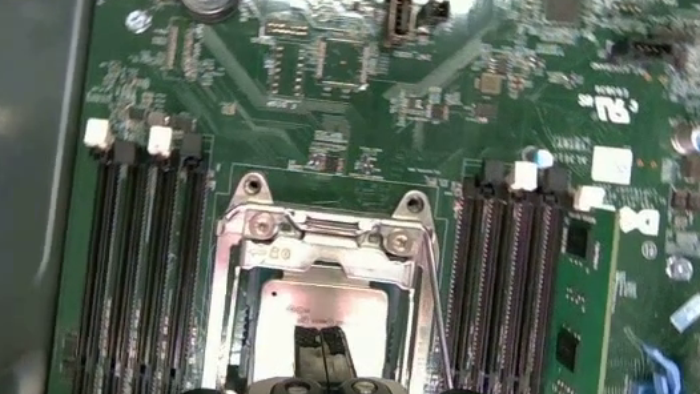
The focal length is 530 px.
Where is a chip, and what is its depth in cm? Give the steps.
Position in the image: (563, 9)
Edge pixels: (546, 6), (582, 6)
Size in pixels = 582 - 546 = 36 px
Real size: about 1.3 cm
Distance from the camera = focal length * real size / size in pixels = 530 * 1.3 / 36 = 19.1 cm
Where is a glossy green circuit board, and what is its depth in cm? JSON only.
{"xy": [563, 53], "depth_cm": 18.2}
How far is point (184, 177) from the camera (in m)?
0.18
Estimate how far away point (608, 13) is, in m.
0.18
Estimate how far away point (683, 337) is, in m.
0.18
